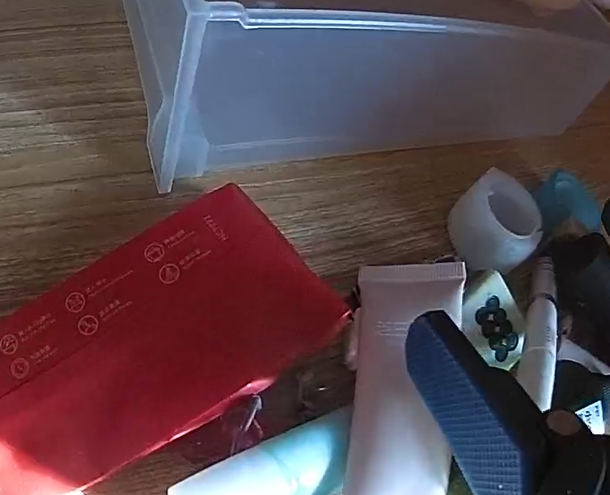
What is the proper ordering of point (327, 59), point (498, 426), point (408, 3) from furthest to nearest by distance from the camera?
point (408, 3) > point (327, 59) > point (498, 426)

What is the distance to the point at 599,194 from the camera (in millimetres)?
267

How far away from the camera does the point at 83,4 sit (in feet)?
0.682

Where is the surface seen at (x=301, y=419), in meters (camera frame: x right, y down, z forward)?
(0.001, 0.052, 0.146)

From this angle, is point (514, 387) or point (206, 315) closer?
point (514, 387)

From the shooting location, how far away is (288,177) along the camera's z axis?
0.637ft

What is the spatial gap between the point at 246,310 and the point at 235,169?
7.3 cm

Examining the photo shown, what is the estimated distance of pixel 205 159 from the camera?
17.1 cm

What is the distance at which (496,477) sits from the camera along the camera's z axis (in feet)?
0.254

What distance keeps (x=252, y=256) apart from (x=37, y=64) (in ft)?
0.441

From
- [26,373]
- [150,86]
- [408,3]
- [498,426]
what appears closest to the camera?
[498,426]

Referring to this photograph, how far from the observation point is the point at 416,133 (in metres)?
0.212

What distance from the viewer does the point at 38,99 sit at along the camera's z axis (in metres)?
0.172

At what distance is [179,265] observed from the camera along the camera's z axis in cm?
13.5

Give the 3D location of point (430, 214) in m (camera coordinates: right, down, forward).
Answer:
(0.054, -0.013, 0.210)

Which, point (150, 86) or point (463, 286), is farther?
point (150, 86)

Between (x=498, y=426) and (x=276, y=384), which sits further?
(x=276, y=384)

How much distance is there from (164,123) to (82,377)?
81mm

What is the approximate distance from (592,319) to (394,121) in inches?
4.72

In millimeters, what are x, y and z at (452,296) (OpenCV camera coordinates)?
(45, 15, 146)

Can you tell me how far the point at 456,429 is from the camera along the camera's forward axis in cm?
9.3

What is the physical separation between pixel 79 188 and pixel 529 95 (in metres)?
0.206

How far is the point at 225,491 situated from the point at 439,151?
0.180 meters
